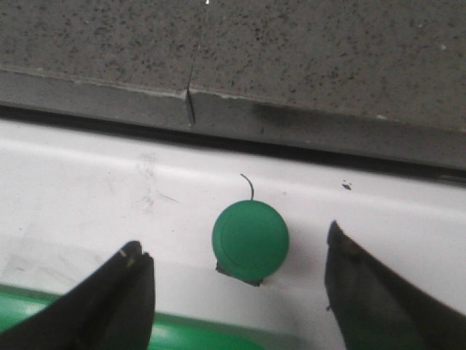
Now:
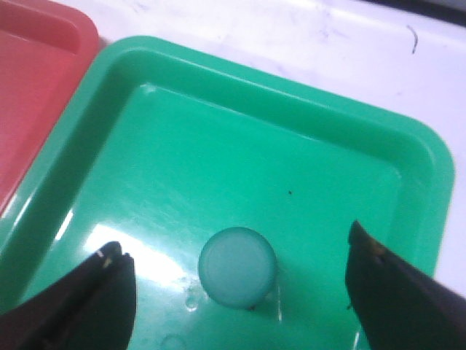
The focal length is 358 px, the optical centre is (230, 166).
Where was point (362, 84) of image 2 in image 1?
[196, 263]
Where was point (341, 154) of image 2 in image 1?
out of view
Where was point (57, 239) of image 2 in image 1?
out of view
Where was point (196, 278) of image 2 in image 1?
out of view
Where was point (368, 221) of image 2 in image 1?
out of view
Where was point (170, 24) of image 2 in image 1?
out of view
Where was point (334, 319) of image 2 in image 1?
out of view
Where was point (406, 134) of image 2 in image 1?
out of view
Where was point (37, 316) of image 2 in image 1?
on the gripper
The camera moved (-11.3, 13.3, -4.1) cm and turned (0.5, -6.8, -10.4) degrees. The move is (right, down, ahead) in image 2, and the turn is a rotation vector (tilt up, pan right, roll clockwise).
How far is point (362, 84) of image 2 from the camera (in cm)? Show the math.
Same point in image 1: (196, 263)
Lens distortion: small
With the camera's turn undone = (196, 263) rotated by (-0.5, 6.8, 10.4) degrees = (221, 262)
Disparity in y = 262 − 84 = 178 px
Pixels from centre = 262 − 166 = 96 px
Depth = (focal length × move down − pixels from centre × move ahead) ÷ disparity = (358 × 13.3 − 96 × (-4.1)) ÷ 178 = (4761.4 − (-393.6)) ÷ 178 = 5155 ÷ 178 = 29.0 cm
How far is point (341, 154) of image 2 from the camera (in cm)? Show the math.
Same point in image 1: out of view, so can't triangulate
Depth ≈ 27.2 cm
